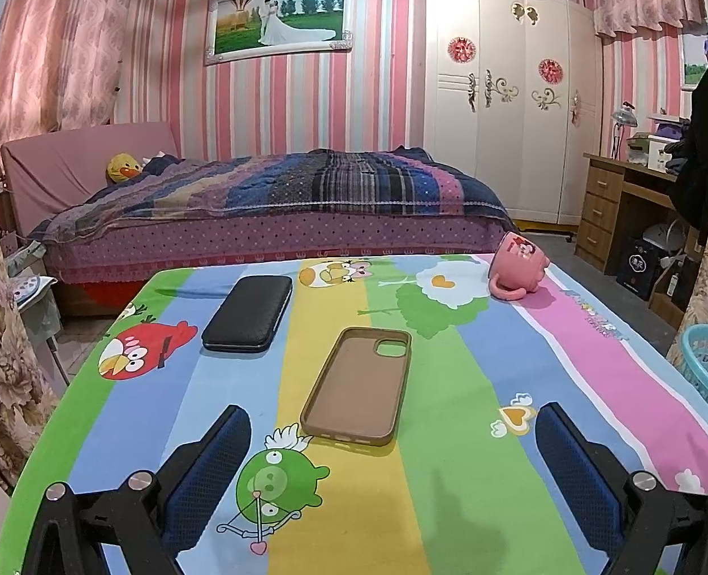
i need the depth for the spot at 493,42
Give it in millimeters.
1993 mm
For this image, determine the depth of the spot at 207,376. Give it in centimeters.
31.9 cm
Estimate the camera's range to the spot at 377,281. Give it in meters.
0.491 m
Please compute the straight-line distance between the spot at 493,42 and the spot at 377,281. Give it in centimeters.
257.5 cm
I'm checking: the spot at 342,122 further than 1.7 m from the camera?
yes
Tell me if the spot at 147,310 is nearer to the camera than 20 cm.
no
